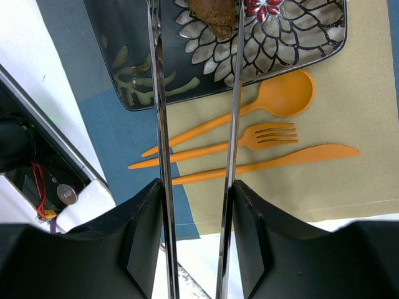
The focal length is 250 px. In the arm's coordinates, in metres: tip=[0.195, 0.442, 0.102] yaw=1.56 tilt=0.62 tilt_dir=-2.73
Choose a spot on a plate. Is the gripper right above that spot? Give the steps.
Plate: pixel (131, 50)
Going straight down, the gripper lands at: (225, 143)
Error right in the picture ≈ -0.085 m
Error up in the picture ≈ 0.084 m
Picture right, in the arm's axes = (cos(yaw), sin(yaw)) = (cos(1.56), sin(1.56)) = (0.011, 1.000)
Picture up, in the arm's axes = (-sin(yaw), cos(yaw)) = (-1.000, 0.011)
Move = error right × picture right + error up × picture up = -0.085 × (0.011, 1.000) + 0.084 × (-1.000, 0.011) = (-0.085, -0.084) m
Goal = tip + move = (0.195, 0.442) + (-0.085, -0.084) = (0.110, 0.358) m
Length of the move = √((-0.085)² + (-0.084)²) = 0.120 m
Lined up (within 0.02 m)? 0.120 ≥ 0.02, so no
